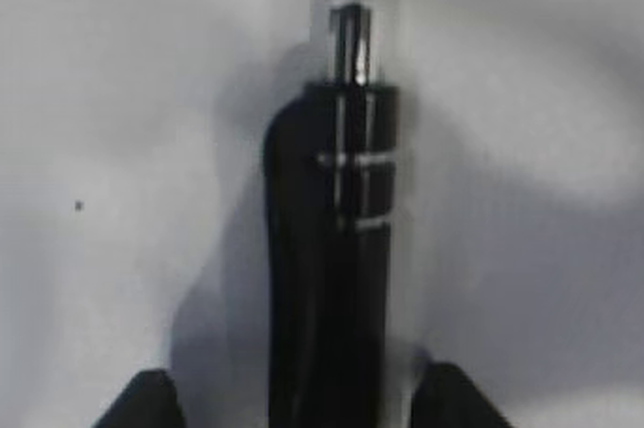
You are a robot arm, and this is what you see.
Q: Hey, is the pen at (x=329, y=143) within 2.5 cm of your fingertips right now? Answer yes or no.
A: no
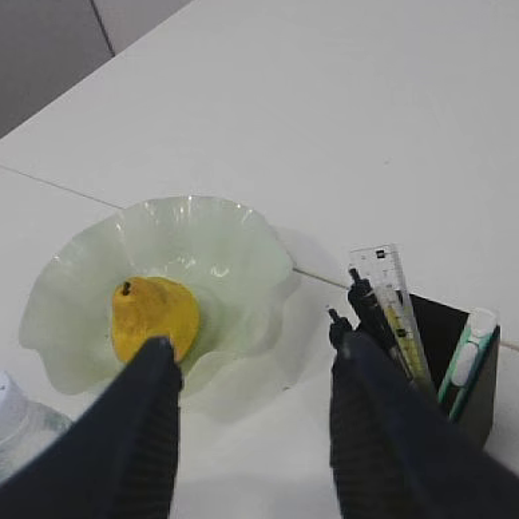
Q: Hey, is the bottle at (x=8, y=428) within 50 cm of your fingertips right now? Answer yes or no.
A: yes
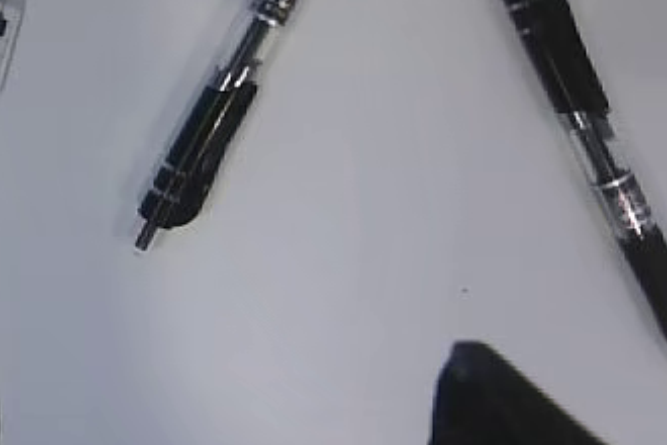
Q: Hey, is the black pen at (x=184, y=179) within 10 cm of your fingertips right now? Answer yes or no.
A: no
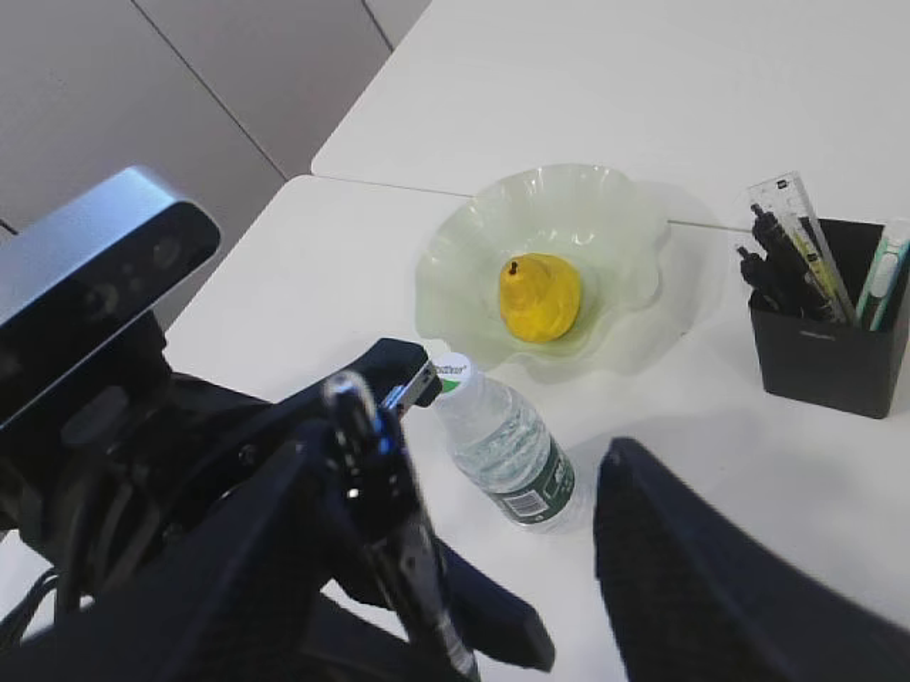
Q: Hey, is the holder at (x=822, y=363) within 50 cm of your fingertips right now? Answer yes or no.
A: yes
